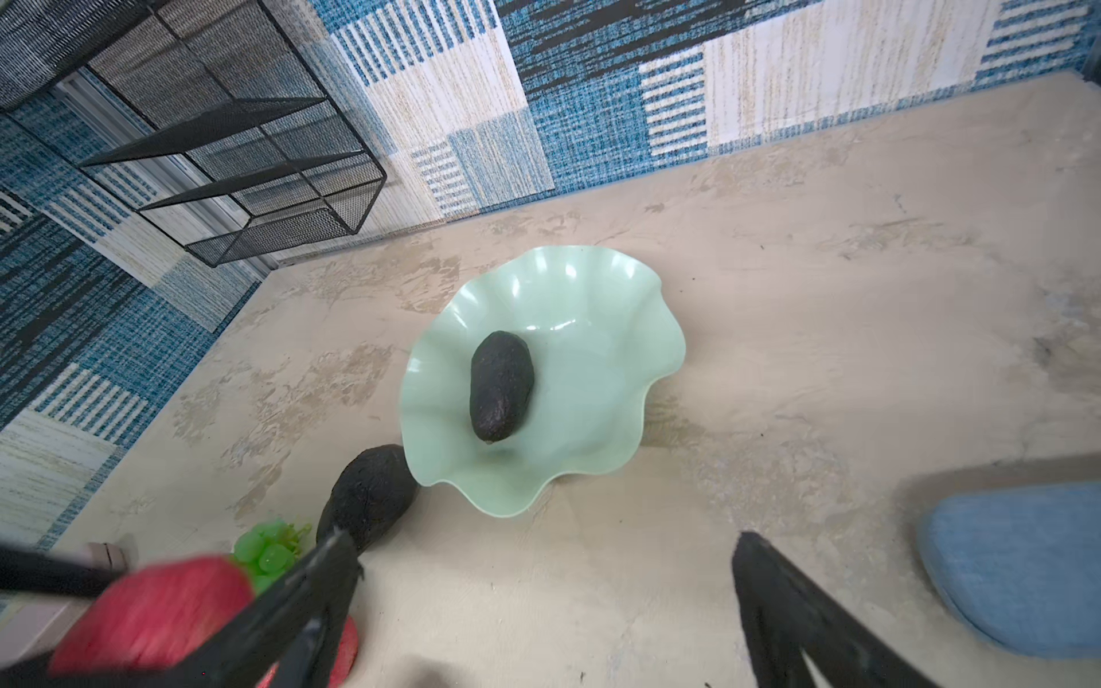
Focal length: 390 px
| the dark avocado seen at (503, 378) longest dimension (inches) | 3.4 |
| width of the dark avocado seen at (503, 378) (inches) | 2.0 |
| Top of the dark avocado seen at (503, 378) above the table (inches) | 2.1 |
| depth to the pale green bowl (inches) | 13.9 |
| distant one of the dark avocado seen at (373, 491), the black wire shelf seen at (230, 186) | black wire shelf |
